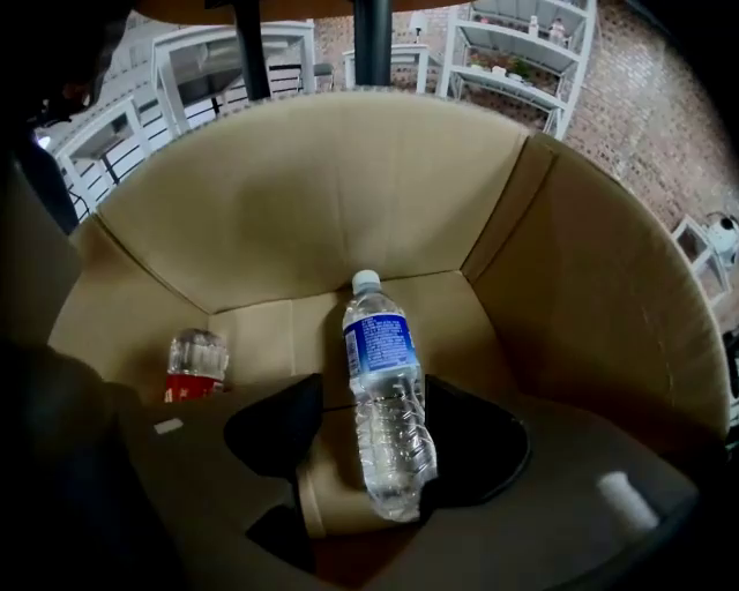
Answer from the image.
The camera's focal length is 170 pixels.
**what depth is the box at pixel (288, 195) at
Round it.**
Roughly 11 cm from the viewpoint.

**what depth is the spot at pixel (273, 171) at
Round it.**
Roughly 9 cm from the viewpoint.

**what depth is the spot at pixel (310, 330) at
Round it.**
Roughly 18 cm from the viewpoint.

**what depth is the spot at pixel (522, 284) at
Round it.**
Roughly 14 cm from the viewpoint.

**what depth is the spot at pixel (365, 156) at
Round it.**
Roughly 10 cm from the viewpoint.

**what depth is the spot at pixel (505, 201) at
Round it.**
Roughly 14 cm from the viewpoint.

